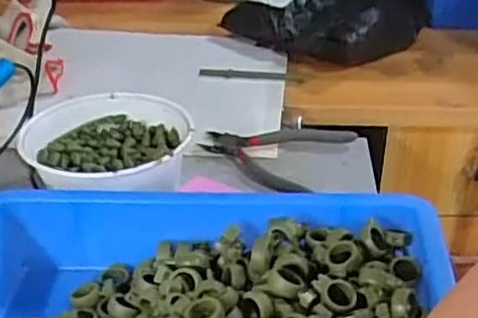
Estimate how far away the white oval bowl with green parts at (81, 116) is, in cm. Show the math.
Endpoints: (17, 138), (192, 138)
True span ≈ 18.2 cm
Apparent span = 192 − 17 = 175 px
Focal length ≈ 650 px
Depth = focal length × true span ÷ apparent span = 650 × 18.2 ÷ 175 = 67.6 cm
